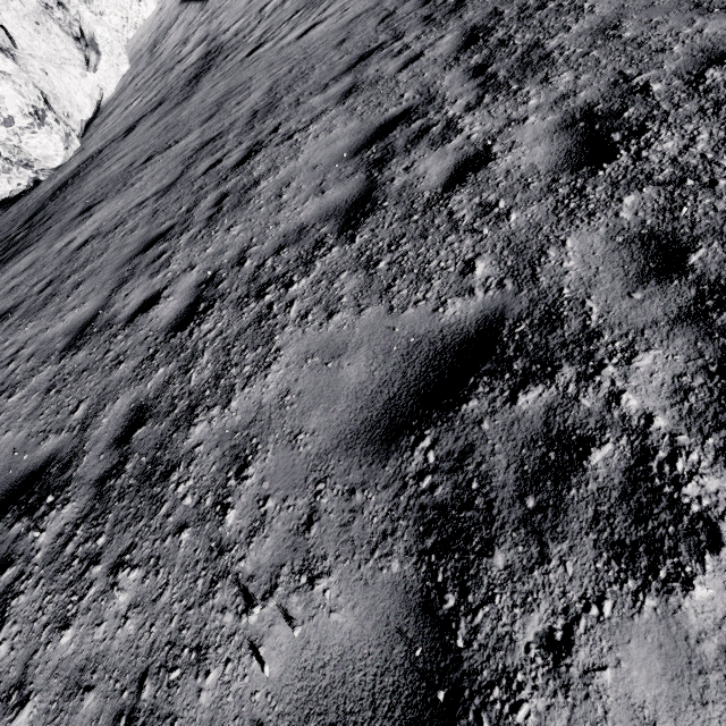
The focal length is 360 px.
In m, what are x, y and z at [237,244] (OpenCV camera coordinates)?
(-1.58, -1.49, 4.57)

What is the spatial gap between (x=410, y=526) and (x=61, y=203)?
1573 cm

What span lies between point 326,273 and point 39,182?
25.6 metres

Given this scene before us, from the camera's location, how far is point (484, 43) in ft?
17.1

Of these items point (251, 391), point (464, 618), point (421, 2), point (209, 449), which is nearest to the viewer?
point (464, 618)

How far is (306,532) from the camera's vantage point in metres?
2.00

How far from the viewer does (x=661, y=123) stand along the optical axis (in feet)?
9.07

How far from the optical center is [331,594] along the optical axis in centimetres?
177

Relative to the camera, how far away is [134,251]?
607 centimetres

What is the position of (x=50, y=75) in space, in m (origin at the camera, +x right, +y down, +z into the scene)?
(-16.92, -15.57, 19.66)

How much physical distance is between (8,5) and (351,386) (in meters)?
47.8

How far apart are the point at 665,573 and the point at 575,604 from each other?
0.34m

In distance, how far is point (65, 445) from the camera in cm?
347

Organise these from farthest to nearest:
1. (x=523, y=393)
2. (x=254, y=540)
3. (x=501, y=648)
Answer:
(x=254, y=540), (x=523, y=393), (x=501, y=648)

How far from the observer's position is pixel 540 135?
3326 mm

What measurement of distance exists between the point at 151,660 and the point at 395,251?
3.18m

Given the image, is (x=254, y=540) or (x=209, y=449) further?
(x=209, y=449)

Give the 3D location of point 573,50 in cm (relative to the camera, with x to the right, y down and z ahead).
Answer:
(234, -348, 404)

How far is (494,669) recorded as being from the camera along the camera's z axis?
54.5 inches

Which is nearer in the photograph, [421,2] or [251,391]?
[251,391]

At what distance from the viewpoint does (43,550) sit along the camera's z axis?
275 centimetres

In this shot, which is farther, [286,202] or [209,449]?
[286,202]

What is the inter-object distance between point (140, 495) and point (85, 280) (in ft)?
17.2
